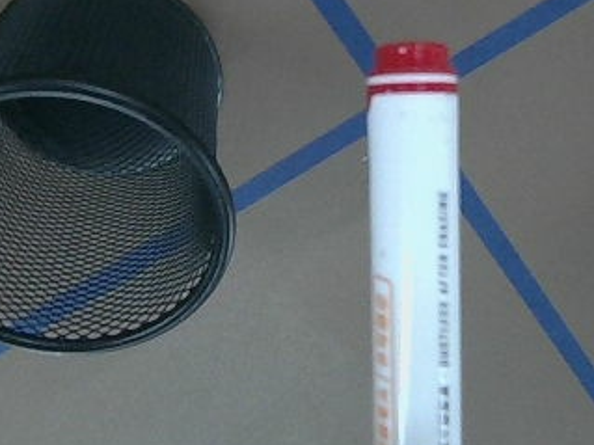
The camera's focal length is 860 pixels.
[INFO] pixel x=276, y=23 distance to camera: 0.31 meters
[INFO] pixel x=462, y=84 distance to camera: 0.33 meters
[INFO] pixel x=490, y=386 distance to camera: 0.42 meters
[INFO] pixel x=250, y=45 distance to camera: 0.32 meters
[INFO] pixel x=391, y=153 distance to camera: 0.13 meters
